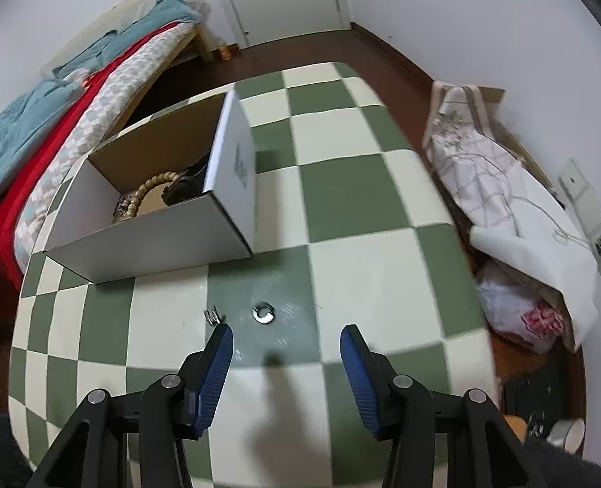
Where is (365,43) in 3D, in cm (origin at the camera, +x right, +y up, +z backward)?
(47.8, 143.7, -143.1)

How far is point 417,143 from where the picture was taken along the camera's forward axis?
2.762 feet

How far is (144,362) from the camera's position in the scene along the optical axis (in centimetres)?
15.8

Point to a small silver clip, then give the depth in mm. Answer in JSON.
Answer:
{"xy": [214, 316], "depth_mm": 169}

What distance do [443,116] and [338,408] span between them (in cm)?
64.4

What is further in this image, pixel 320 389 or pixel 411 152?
pixel 411 152

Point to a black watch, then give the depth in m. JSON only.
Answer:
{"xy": [186, 187], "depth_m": 0.187}

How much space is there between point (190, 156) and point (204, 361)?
21.5cm

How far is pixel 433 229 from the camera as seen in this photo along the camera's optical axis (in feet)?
0.571

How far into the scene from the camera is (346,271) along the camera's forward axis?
17.0cm

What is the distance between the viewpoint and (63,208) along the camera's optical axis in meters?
0.171

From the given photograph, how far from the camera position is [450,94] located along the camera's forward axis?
481mm

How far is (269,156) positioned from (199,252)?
4.62 inches

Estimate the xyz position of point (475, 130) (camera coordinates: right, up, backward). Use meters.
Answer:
(0.483, 0.321, -0.557)

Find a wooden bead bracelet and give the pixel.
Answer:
(150, 185)

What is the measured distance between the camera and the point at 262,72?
1.347 meters

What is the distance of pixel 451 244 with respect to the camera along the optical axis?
0.544ft

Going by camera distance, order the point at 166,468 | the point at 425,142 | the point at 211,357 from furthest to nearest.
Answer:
the point at 425,142, the point at 211,357, the point at 166,468

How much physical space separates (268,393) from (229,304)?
0.214ft

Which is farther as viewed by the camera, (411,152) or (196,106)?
(411,152)

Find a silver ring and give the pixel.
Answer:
(263, 313)

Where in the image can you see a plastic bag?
(523, 310)

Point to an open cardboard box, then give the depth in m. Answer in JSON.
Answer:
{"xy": [152, 238], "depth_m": 0.152}
